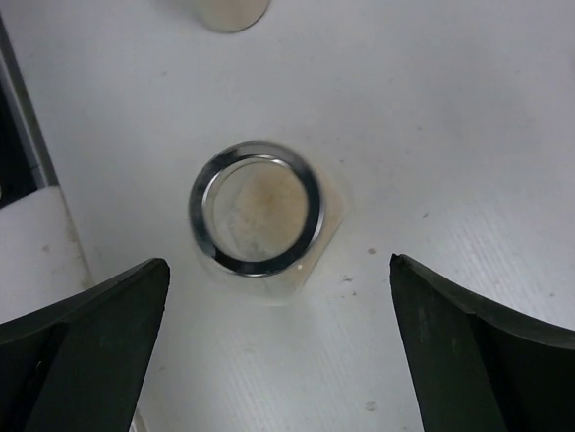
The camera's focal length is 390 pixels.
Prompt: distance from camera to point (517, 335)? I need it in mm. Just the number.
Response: 72

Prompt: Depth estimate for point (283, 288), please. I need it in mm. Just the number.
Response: 288

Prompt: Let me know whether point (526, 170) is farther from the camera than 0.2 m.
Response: yes

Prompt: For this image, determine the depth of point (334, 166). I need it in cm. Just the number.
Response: 29.4

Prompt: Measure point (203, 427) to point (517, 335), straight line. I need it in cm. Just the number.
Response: 27.0

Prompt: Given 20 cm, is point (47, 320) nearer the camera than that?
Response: yes

